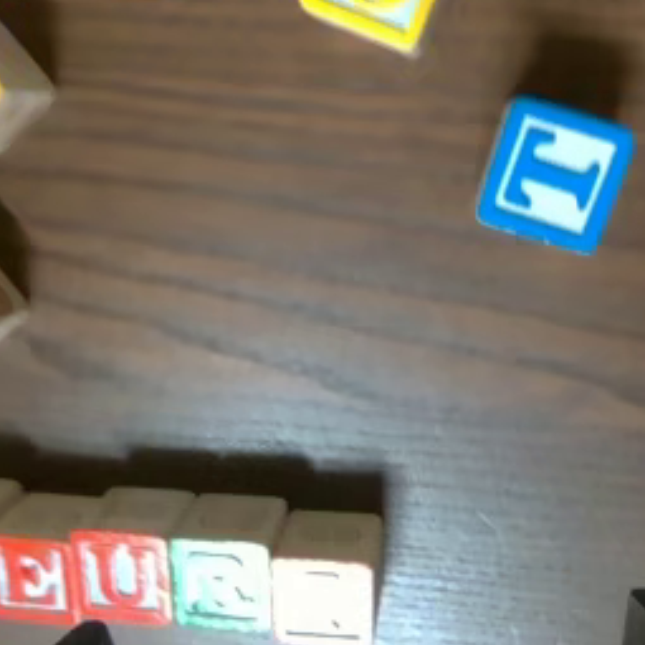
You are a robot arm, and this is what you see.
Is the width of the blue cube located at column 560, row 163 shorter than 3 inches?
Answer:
yep
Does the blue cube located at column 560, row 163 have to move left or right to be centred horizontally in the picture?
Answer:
left
